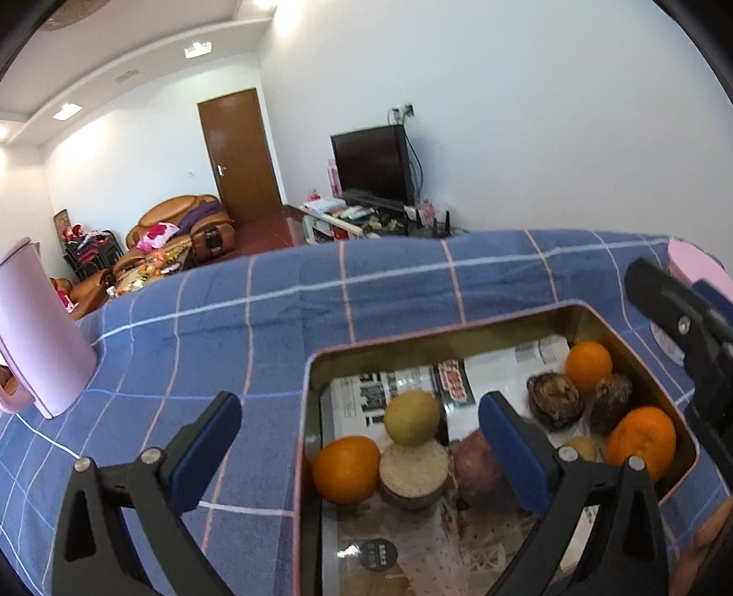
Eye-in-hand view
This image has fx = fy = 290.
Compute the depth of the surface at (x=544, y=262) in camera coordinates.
0.7 feet
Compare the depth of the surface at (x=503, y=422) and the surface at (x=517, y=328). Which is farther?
the surface at (x=517, y=328)
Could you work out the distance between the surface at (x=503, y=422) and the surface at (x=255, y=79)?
15.7 feet
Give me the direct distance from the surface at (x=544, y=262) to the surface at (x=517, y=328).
0.3 feet
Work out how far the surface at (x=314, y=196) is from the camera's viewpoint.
7.5 feet
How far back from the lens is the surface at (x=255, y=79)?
10.2 feet
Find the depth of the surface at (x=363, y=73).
4.7 feet
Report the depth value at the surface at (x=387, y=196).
5.1 feet
